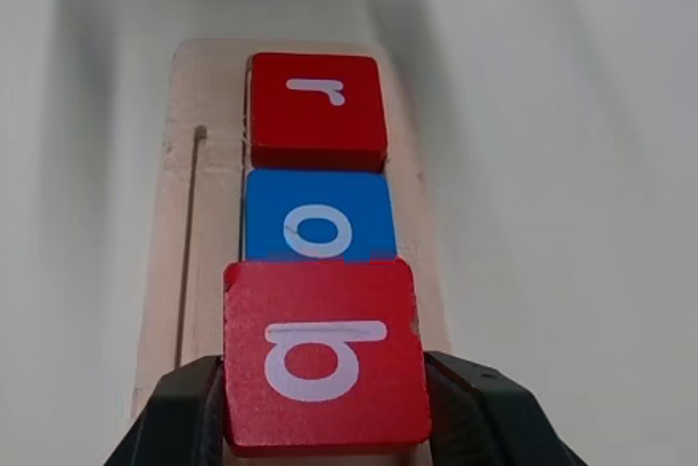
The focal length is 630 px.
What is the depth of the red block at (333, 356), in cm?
9.3
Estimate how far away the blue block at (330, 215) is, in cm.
11.7
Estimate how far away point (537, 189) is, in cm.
14.5
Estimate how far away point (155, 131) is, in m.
0.148
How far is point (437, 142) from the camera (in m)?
0.150
